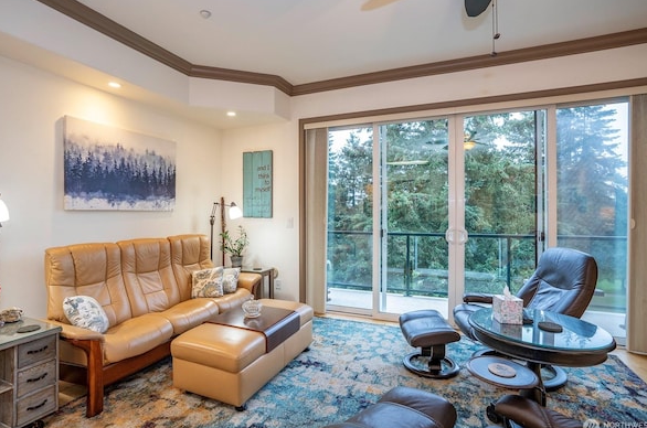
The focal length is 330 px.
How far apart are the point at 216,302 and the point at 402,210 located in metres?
2.42

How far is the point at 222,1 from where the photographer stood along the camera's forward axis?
8.51 ft

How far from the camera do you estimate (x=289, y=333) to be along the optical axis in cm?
283

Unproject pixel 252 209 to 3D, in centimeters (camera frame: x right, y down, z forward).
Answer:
(-103, -7, 472)

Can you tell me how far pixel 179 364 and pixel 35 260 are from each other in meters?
1.59

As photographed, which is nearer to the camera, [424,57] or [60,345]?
[60,345]

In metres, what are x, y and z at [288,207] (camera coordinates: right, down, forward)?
(-0.48, -0.08, 4.52)

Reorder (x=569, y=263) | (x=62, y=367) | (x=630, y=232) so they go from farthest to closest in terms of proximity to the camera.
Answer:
(x=630, y=232) > (x=569, y=263) > (x=62, y=367)

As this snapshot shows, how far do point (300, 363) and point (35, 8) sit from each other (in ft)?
11.4

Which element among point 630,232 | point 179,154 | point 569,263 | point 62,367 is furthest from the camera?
point 179,154

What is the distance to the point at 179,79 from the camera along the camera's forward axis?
364cm

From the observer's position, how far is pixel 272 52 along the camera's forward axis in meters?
3.46

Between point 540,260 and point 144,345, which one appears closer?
point 144,345

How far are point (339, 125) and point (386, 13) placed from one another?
1634 mm

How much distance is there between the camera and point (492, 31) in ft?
10.2

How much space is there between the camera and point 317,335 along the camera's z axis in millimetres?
3635

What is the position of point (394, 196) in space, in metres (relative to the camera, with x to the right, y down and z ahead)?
(0.88, -0.21, 4.16)

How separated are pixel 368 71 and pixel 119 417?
405 centimetres

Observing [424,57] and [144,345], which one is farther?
[424,57]

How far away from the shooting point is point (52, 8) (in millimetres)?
2431

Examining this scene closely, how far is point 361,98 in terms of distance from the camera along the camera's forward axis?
4165 millimetres

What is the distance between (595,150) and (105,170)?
495 centimetres

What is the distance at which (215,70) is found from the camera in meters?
3.82
